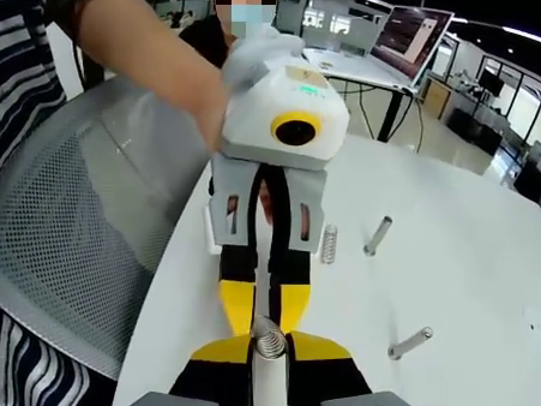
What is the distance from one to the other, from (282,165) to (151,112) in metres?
0.264

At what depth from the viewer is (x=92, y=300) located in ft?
0.584

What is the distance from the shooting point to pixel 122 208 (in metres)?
0.261

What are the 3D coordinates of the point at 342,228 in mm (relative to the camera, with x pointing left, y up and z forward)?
(-96, -33, 328)

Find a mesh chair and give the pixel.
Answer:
[72, 242]

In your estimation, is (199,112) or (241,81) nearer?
(241,81)

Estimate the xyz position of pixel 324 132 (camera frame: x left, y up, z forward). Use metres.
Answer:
(-0.030, 0.039, 0.136)

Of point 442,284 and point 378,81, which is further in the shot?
point 378,81

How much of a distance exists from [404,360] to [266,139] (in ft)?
0.795

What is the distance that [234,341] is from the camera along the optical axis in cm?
9.7

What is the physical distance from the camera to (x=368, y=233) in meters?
0.328

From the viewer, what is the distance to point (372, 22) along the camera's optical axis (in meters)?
3.758

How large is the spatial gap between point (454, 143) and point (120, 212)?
14.596 feet

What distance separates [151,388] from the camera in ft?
0.499

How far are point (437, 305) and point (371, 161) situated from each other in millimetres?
318

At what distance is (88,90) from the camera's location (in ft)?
0.705

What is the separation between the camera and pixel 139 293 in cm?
23.9

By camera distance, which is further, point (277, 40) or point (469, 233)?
point (469, 233)
